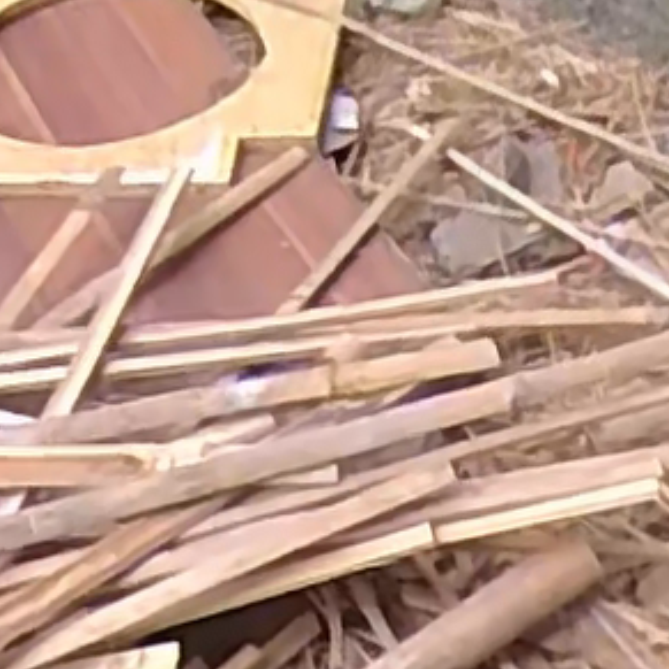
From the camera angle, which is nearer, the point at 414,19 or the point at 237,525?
the point at 237,525

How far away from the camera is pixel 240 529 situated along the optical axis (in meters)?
0.979

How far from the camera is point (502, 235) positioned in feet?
4.382

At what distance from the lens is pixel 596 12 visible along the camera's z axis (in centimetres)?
158.3

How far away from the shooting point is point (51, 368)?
1133 mm

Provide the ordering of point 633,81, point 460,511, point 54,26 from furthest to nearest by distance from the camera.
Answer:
point 54,26, point 633,81, point 460,511

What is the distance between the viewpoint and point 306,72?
145.5 cm

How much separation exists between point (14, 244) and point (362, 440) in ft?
1.568

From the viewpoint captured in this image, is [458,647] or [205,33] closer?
[458,647]

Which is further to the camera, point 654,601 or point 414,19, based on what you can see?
point 414,19

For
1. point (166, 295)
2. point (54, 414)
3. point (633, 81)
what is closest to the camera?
point (54, 414)

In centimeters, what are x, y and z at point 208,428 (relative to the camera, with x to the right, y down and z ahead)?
(-9.5, 7.1, 105.2)

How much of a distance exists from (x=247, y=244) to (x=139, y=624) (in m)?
0.482

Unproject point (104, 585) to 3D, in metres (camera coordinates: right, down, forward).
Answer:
(-0.159, 0.173, 0.962)

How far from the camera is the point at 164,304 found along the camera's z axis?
1.293 metres

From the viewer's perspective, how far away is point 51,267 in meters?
1.313

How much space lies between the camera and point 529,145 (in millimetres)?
1427

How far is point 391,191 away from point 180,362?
0.348 metres

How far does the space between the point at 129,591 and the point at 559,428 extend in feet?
1.134

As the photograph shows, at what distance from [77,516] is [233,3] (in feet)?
2.658

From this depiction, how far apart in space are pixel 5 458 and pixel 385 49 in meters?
0.716

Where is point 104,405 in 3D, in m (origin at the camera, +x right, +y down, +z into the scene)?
(-0.175, 0.055, 1.072)

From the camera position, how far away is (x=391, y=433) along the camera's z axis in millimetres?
1033
